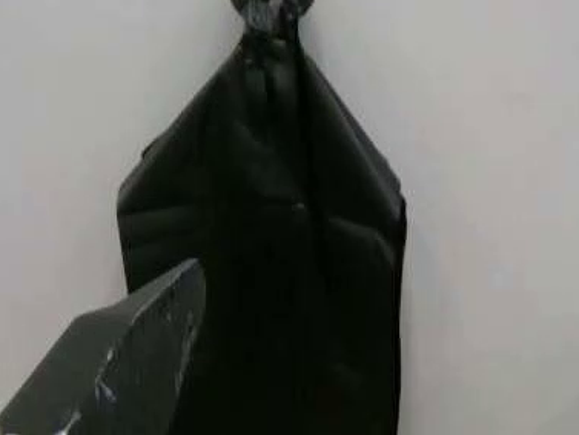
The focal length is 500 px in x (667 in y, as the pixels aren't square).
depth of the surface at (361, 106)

20.3 in

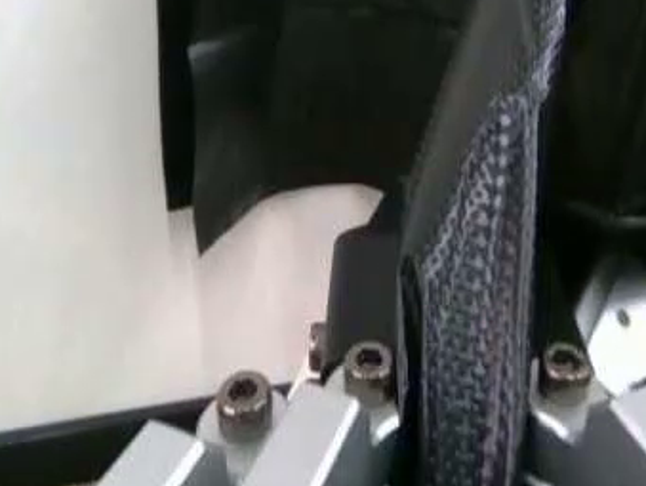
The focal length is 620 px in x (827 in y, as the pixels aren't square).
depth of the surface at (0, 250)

18.5 in

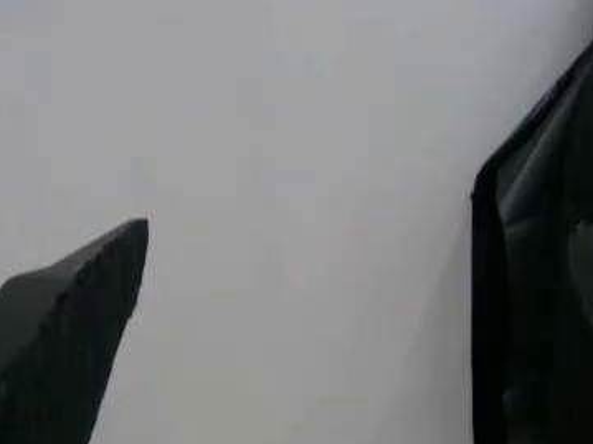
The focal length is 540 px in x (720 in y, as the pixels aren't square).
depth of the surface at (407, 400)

22.9 in

